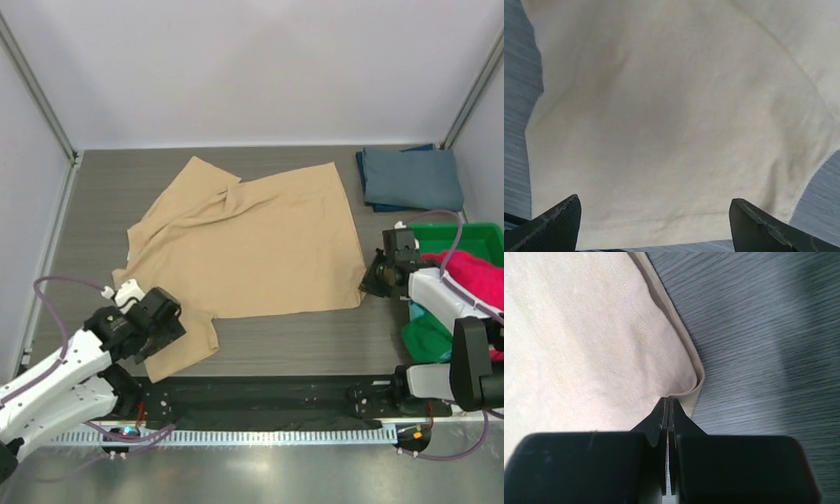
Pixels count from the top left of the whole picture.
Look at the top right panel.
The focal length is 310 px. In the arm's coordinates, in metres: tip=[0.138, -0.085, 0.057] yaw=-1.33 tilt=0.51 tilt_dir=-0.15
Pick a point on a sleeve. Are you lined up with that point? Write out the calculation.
Sleeve: at (670, 113)
Where the gripper would land: (642, 169)
Error right in the picture: about 0.017 m
Error up in the picture: about 0.035 m
Picture right, in the arm's axes = (cos(yaw), sin(yaw)) = (cos(-1.33), sin(-1.33)) = (0.238, -0.971)
Picture up, in the arm's axes = (-sin(yaw), cos(yaw)) = (0.971, 0.238)
Move = error right * picture right + error up * picture up = 0.017 * (0.238, -0.971) + 0.035 * (0.971, 0.238) = (0.038, -0.008) m
Goal = tip + move = (0.138, -0.085) + (0.038, -0.008) = (0.176, -0.093) m
Distance to move = sqrt(0.038^2 + (-0.008)^2) = 0.039 m
Lined up (within 0.02 m)? 0.039 >= 0.02, so no
